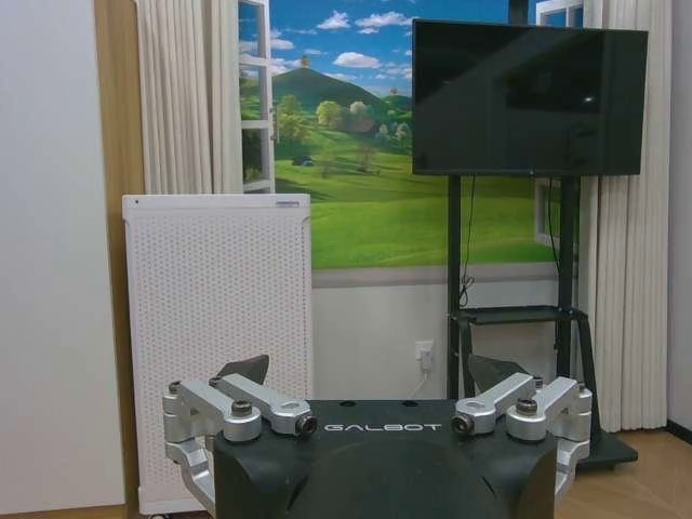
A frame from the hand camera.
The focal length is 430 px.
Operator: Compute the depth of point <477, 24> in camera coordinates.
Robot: 1.58 m
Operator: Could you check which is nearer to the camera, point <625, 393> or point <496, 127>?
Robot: Point <496, 127>
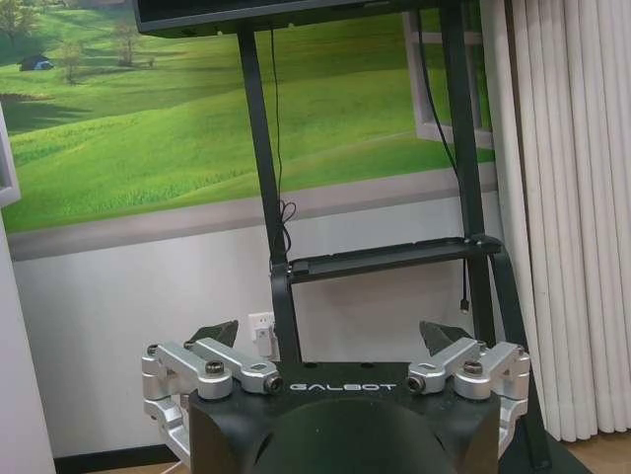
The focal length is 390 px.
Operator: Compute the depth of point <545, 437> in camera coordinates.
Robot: 0.86 m
